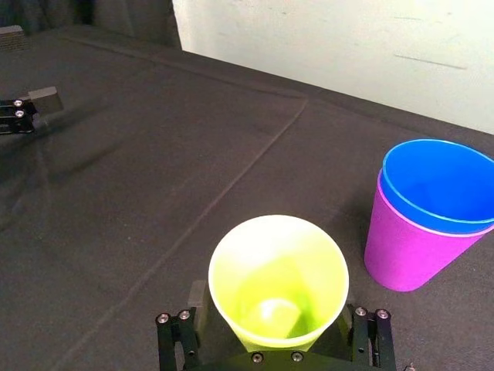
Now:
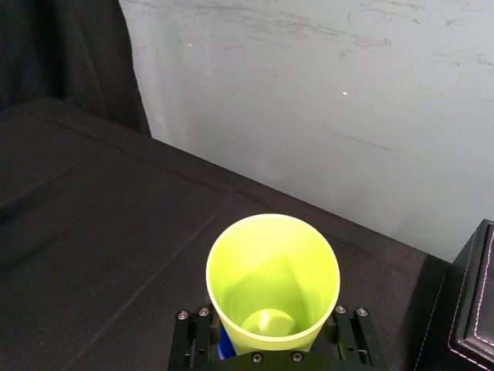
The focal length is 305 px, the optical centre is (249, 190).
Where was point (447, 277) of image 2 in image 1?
out of view
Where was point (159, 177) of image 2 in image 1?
[220, 88]
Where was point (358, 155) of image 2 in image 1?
[423, 79]
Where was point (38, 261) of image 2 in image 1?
[104, 165]
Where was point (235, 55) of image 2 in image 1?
out of view
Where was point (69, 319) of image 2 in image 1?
[153, 216]
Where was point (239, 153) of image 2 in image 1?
hidden
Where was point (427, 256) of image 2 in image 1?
out of view
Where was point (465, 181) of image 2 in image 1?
out of view
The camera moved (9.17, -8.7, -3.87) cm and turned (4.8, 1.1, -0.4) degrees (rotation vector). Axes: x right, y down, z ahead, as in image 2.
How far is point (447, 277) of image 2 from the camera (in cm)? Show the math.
Same point in image 1: out of view, so can't triangulate
Depth ≈ 30.0 cm
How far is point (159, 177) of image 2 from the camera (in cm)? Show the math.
Same point in image 1: (220, 88)
Lens distortion: small
With the camera's turn undone = (220, 88) rotated by (-4.8, -1.1, 0.4) degrees = (215, 115)
Disparity in y = 115 - 177 = -62 px
Pixels from centre = 115 - 190 = -75 px
Depth = (focal length · move down - pixels from centre · move ahead) / disparity = (305 · (-8.7) - (-75) · (-3.87)) / (-62) = (-2653.5 - 290.25) / (-62) = -2943.75 / (-62) = 47.5 cm
